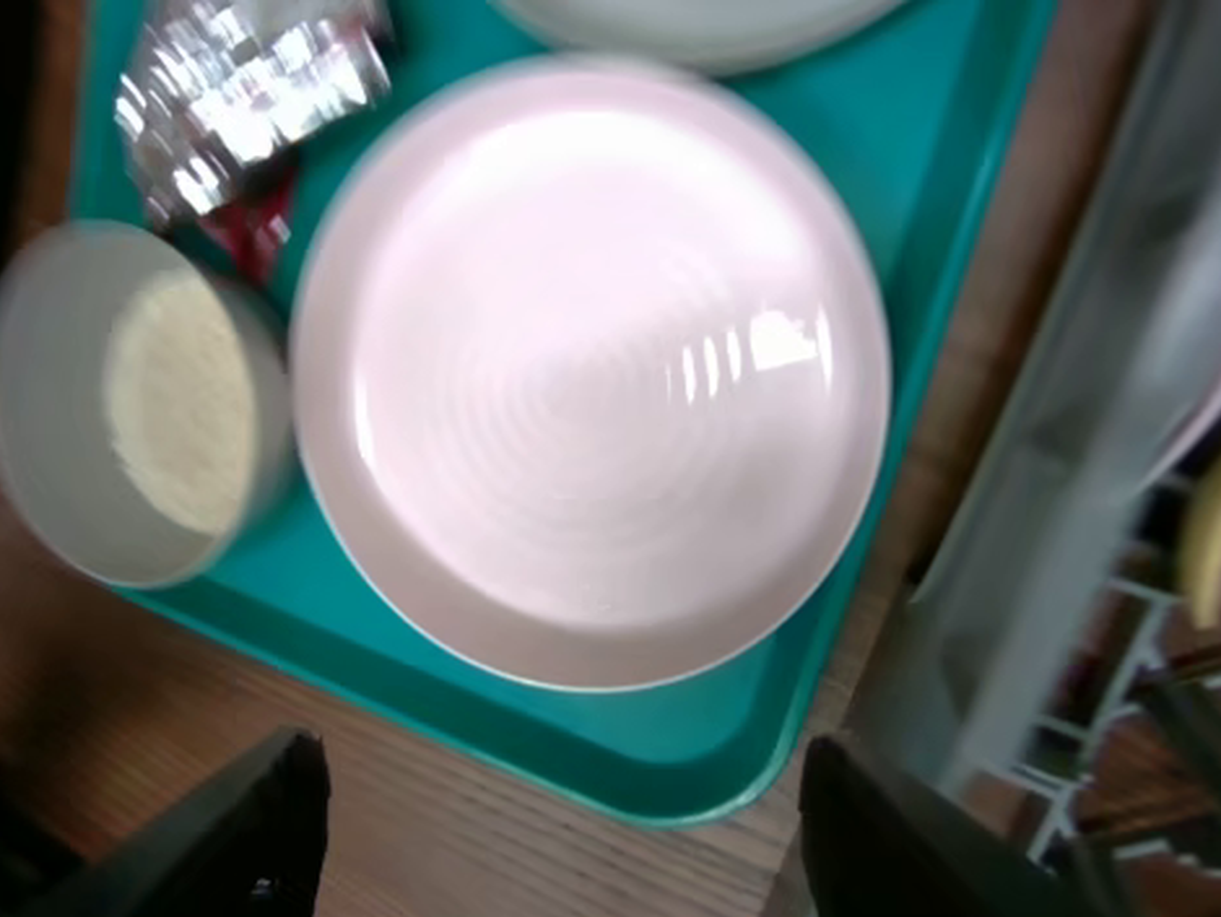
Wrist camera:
(1) To slide the foil wrapper at (x=253, y=68) to the nearest side edge of the photo, which way should it move, right or left?
Solution: left
(2) If the image were mistakenly rotated 180 degrees, which side of centre would the foil wrapper at (x=253, y=68) land on, left or right?
Solution: right
